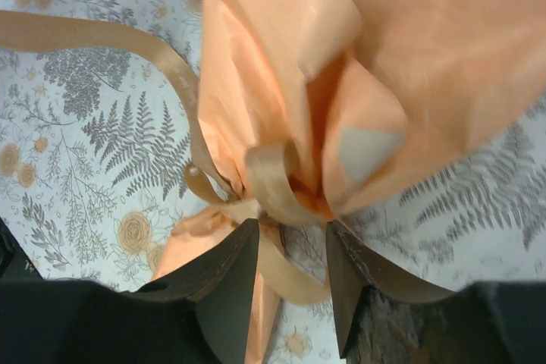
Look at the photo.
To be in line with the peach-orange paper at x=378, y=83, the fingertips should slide 41 mm to the right.
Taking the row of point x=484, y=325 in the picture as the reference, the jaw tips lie above it.
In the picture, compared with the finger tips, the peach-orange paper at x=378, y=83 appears higher.
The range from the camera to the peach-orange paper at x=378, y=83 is 155 mm.
